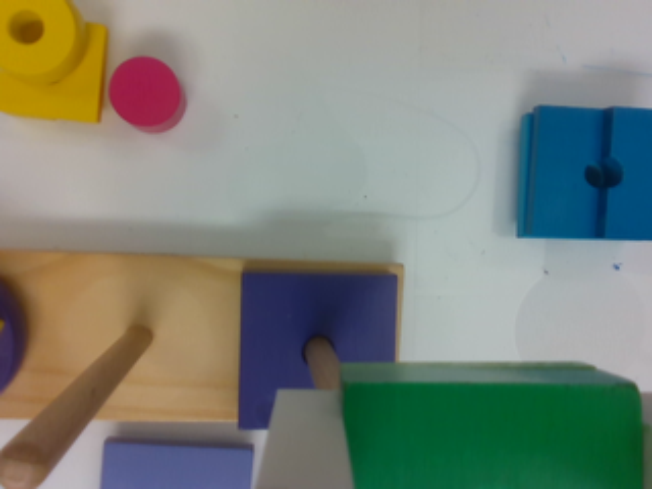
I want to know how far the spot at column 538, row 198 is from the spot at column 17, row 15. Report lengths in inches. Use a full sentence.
The spot at column 538, row 198 and the spot at column 17, row 15 are 10.8 in apart.
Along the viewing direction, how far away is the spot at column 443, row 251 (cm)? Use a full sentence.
Looking through the camera, the spot at column 443, row 251 is about 35.6 cm away.
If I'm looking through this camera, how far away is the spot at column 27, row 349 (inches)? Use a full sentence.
From where the picture was taken, the spot at column 27, row 349 is about 12.6 in away.
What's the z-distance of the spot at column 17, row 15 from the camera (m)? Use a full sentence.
In this image, the depth of the spot at column 17, row 15 is roughly 0.296 m.
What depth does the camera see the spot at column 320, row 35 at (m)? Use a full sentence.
The camera sees the spot at column 320, row 35 at a depth of 0.345 m.
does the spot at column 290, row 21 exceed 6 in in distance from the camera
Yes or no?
Yes.
